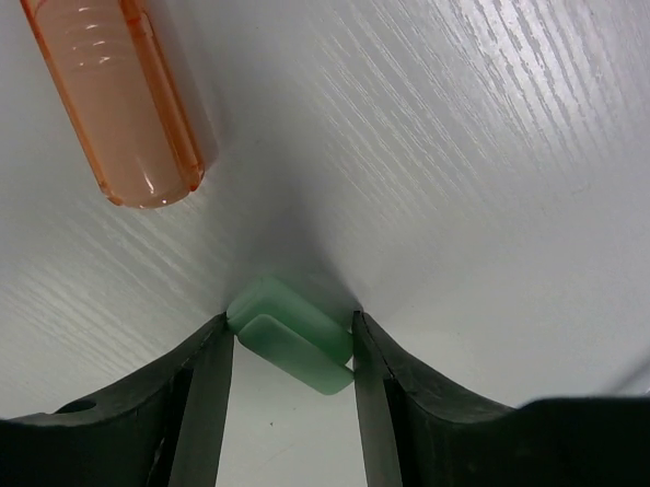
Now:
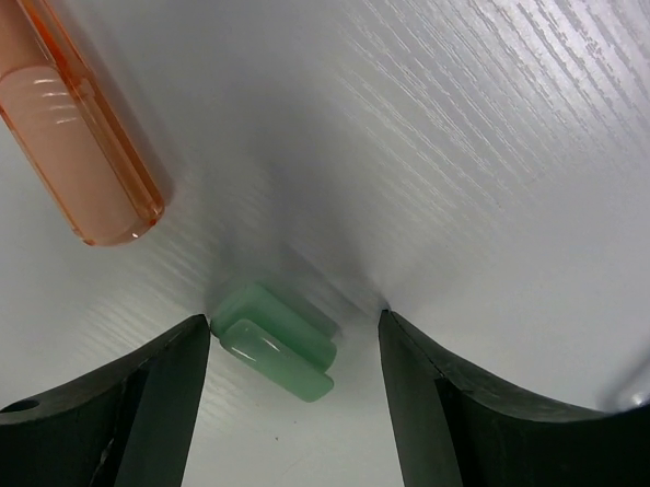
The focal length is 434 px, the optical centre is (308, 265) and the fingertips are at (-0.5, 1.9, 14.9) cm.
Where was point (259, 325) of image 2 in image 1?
[280, 320]
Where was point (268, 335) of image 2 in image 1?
[289, 330]
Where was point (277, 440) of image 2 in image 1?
[271, 425]
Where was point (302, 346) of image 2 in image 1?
[325, 340]
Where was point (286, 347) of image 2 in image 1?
[307, 342]
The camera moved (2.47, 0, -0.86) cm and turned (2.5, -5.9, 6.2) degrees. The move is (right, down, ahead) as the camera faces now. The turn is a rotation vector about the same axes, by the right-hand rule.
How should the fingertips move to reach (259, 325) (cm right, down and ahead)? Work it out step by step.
Same point in image 1: (280, 320)
Lens distortion: small
Corrected for the turn = (280, 320) rotated by (-2.5, 5.9, -6.2) degrees = (332, 340)
Shift in x = 332 - 259 = 73 px
Pixels from centre = 332 - 308 = 24 px
Depth = (focal length * move right - pixels from centre * move ahead) / shift = (434 * 2.47 - 24 * (-0.86)) / 73 = (1071.98 - (-20.64)) / 73 = 1092.62 / 73 = 15.0 cm
Right of the camera = (x - centre x) * depth / focal length = (259 - 308) * 15.0 / 434 = -1.7 cm
Down from the camera = (y - centre y) * depth / focal length = (325 - 265) * 15.0 / 434 = 2.1 cm
Offset = (right, down, depth) - fingertips = (-1.7, 2.1, 15.0) - (-0.5, 1.9, 14.9) = (-1.2, 0.2, 0.1) cm
If I closed now, would that point be between the fingertips? yes
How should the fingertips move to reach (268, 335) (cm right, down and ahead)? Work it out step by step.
Same point in image 1: (289, 330)
Lens distortion: small
Corrected for the turn = (289, 330) rotated by (-2.5, 5.9, -6.2) degrees = (342, 349)
Shift in x = 342 - 268 = 74 px
Pixels from centre = 342 - 308 = 34 px
Depth = (focal length * move right - pixels from centre * move ahead) / shift = (434 * 2.47 - 34 * (-0.86)) / 74 = (1071.98 - (-29.24)) / 74 = 1101.22 / 74 = 14.9 cm
Right of the camera = (x - centre x) * depth / focal length = (268 - 308) * 14.9 / 434 = -1.4 cm
Down from the camera = (y - centre y) * depth / focal length = (335 - 265) * 14.9 / 434 = 2.4 cm
Offset = (right, down, depth) - fingertips = (-1.4, 2.4, 14.9) - (-0.5, 1.9, 14.9) = (-0.9, 0.5, 0.0) cm
If I closed now, would that point be between the fingertips? yes
